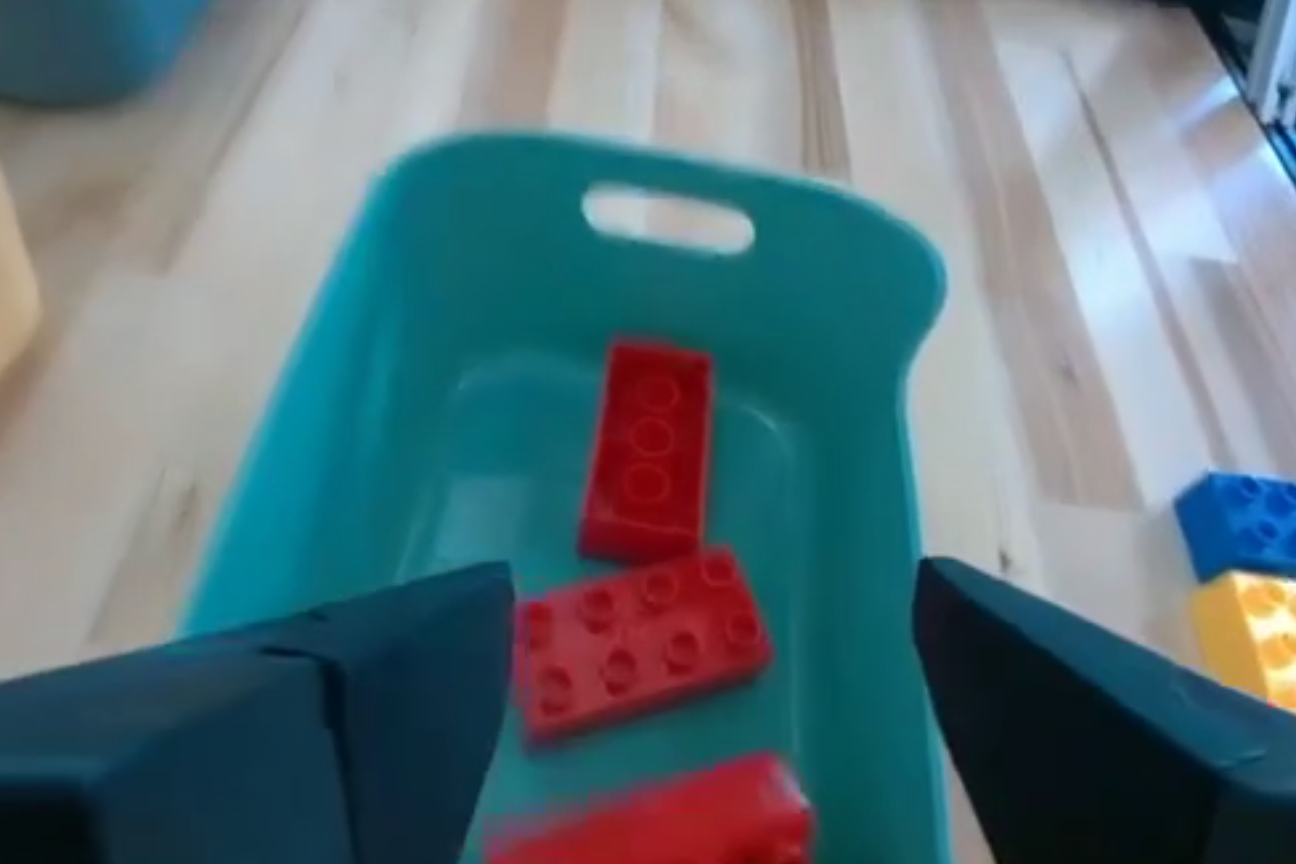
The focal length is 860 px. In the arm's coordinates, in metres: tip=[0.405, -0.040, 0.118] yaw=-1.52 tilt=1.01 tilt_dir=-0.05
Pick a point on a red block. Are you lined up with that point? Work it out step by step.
Red block: pixel (645, 637)
Going straight down, the gripper lands at: (620, 794)
Error right in the image: about 0.007 m
Error up in the image: about 0.042 m
Image right, in the arm's axes = (cos(yaw), sin(yaw)) = (cos(-1.52), sin(-1.52)) = (0.051, -0.999)
Image up, in the arm's axes = (-sin(yaw), cos(yaw)) = (0.999, 0.051)
Move = error right * image right + error up * image up = 0.007 * (0.051, -0.999) + 0.042 * (0.999, 0.051) = (0.042, -0.005) m
Goal = tip + move = (0.405, -0.040) + (0.042, -0.005) = (0.447, -0.045) m
Distance to move = sqrt(0.042^2 + (-0.005)^2) = 0.042 m
Lined up (within 0.02 m)? 0.042 >= 0.02, so no
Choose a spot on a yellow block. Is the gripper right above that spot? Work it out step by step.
Yellow block: pixel (1281, 655)
Going straight down, the gripper lands at: (620, 794)
Error right in the image: about 0.192 m
Error up in the image: about 0.050 m
Image right, in the arm's axes = (cos(yaw), sin(yaw)) = (cos(-1.52), sin(-1.52)) = (0.051, -0.999)
Image up, in the arm's axes = (-sin(yaw), cos(yaw)) = (0.999, 0.051)
Move = error right * image right + error up * image up = 0.192 * (0.051, -0.999) + 0.050 * (0.999, 0.051) = (0.060, -0.189) m
Goal = tip + move = (0.405, -0.040) + (0.060, -0.189) = (0.465, -0.229) m
Distance to move = sqrt(0.060^2 + (-0.189)^2) = 0.198 m
Lined up (within 0.02 m)? 0.198 >= 0.02, so no
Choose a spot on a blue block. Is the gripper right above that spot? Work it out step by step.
Blue block: pixel (1294, 531)
Going straight down, the gripper lands at: (620, 794)
Error right in the image: about 0.217 m
Error up in the image: about 0.093 m
Image right, in the arm's axes = (cos(yaw), sin(yaw)) = (cos(-1.52), sin(-1.52)) = (0.051, -0.999)
Image up, in the arm's axes = (-sin(yaw), cos(yaw)) = (0.999, 0.051)
Move = error right * image right + error up * image up = 0.217 * (0.051, -0.999) + 0.093 * (0.999, 0.051) = (0.104, -0.212) m
Goal = tip + move = (0.405, -0.040) + (0.104, -0.212) = (0.509, -0.252) m
Distance to move = sqrt(0.104^2 + (-0.212)^2) = 0.236 m
Lined up (within 0.02 m)? 0.236 >= 0.02, so no
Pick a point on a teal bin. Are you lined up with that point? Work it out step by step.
Teal bin: pixel (414, 467)
Going straight down, the gripper lands at: (620, 794)
Error right in the image: about -0.056 m
Error up in the image: about 0.091 m
Image right, in the arm's axes = (cos(yaw), sin(yaw)) = (cos(-1.52), sin(-1.52)) = (0.051, -0.999)
Image up, in the arm's axes = (-sin(yaw), cos(yaw)) = (0.999, 0.051)
Move = error right * image right + error up * image up = -0.056 * (0.051, -0.999) + 0.091 * (0.999, 0.051) = (0.088, 0.061) m
Goal = tip + move = (0.405, -0.040) + (0.088, 0.061) = (0.493, 0.021) m
Distance to move = sqrt(0.088^2 + 0.061^2) = 0.107 m
Lined up (within 0.02 m)? 0.107 >= 0.02, so no
